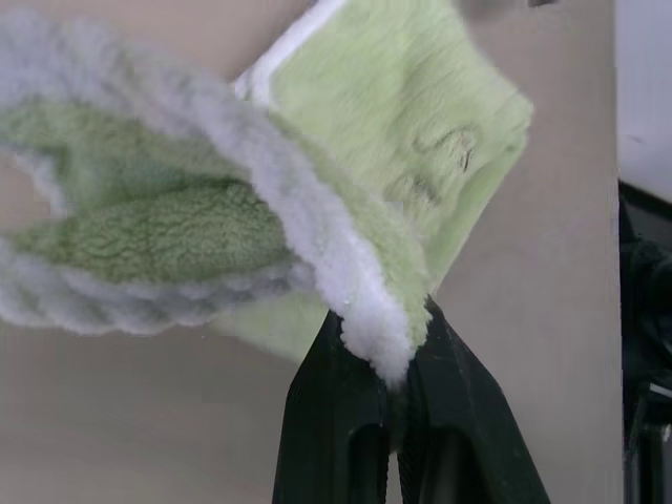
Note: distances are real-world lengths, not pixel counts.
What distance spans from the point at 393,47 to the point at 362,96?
0.033 m

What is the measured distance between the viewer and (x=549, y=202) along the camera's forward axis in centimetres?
24.4

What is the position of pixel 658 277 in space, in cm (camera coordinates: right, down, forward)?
(25.0, 1.8, 31.6)

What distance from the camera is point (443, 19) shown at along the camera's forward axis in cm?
22.3

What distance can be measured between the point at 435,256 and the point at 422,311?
0.143 meters

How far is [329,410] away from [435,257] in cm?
15.7

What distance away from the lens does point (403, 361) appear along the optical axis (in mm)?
66

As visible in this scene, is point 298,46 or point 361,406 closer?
point 361,406

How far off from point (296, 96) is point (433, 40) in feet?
0.280

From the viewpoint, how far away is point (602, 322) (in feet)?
0.783

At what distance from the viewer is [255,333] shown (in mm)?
165

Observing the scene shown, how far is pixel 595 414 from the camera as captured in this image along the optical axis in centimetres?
22.3

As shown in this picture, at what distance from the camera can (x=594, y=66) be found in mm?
290

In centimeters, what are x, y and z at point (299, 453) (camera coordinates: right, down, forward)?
(-0.5, 2.8, 5.8)

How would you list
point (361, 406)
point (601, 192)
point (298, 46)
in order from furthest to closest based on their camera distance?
point (601, 192)
point (298, 46)
point (361, 406)

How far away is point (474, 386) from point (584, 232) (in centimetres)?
22.7

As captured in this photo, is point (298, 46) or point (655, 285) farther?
point (655, 285)

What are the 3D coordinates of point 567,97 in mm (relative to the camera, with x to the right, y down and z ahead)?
(154, -105, 272)

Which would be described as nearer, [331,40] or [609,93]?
[331,40]

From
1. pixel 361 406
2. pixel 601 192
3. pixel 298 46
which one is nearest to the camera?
pixel 361 406

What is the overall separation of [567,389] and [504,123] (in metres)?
0.150

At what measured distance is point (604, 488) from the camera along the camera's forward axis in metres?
0.214

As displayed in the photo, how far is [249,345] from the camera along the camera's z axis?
16.2 centimetres
